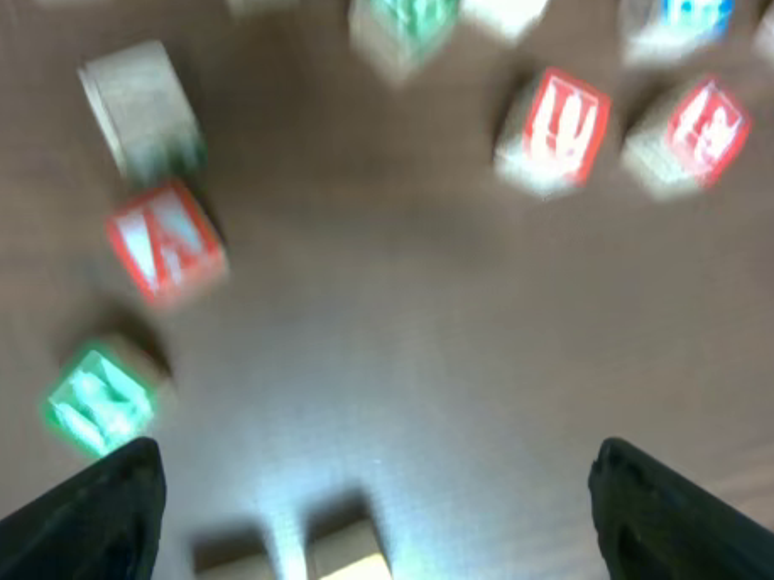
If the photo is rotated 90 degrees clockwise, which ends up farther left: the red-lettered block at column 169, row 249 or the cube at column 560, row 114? The red-lettered block
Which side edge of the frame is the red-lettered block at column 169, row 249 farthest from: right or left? Right
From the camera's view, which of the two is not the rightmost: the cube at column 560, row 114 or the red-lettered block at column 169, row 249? The red-lettered block
